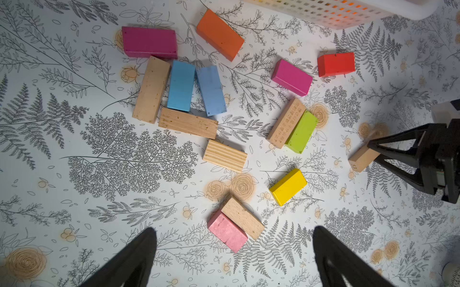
To get the tool pointing straight at the orange block near (x=214, y=31), which way do I go and by how much? left 23 millimeters, up 115 millimeters
Which way is the long engraved tan block near (x=178, y=121) from the gripper, left or right? left
Is the robot's tool lined up with the blue block near (x=208, y=73), allowing 38 millimeters of error? (Y/N) N
Is 81 millimeters more than the distance from the fingertips to the green block near (x=297, y=140)? (Y/N) N
Give me the range from the camera to the long engraved tan block near (x=178, y=121). 211 millimeters
